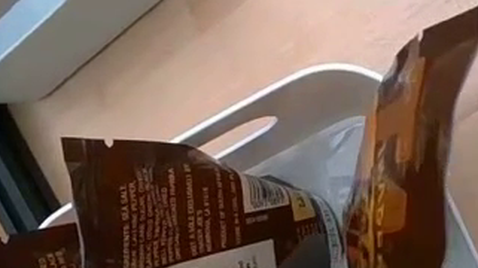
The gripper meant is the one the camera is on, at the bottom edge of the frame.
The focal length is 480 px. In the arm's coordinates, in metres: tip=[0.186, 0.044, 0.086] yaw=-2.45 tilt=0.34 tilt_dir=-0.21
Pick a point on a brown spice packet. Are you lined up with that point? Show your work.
Brown spice packet: at (192, 227)
Where the gripper would land: (372, 200)
Error right in the image: about -0.043 m
Error up in the image: about 0.003 m
Image right, in the arm's axes = (cos(yaw), sin(yaw)) = (cos(-2.45), sin(-2.45)) = (-0.770, -0.638)
Image up, in the arm's axes = (-sin(yaw), cos(yaw)) = (0.638, -0.770)
Move = error right * image right + error up * image up = -0.043 * (-0.770, -0.638) + 0.003 * (0.638, -0.770) = (0.035, 0.025) m
New position = tip + move = (0.186, 0.044) + (0.035, 0.025) = (0.221, 0.069) m
Length of the move = sqrt(0.035^2 + 0.025^2) = 0.043 m
Lined up (within 0.02 m)? 0.043 >= 0.02, so no
